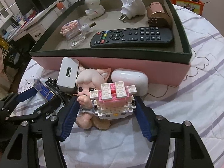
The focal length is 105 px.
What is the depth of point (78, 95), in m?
0.121
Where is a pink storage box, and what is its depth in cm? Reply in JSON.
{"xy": [124, 63], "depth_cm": 11.4}
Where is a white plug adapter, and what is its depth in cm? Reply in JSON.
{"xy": [131, 6], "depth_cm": 18.9}
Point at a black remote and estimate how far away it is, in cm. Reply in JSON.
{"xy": [132, 36], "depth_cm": 16.3}
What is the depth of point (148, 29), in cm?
15.8
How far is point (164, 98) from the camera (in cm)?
11.3
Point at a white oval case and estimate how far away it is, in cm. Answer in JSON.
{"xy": [129, 79], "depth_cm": 10.4}
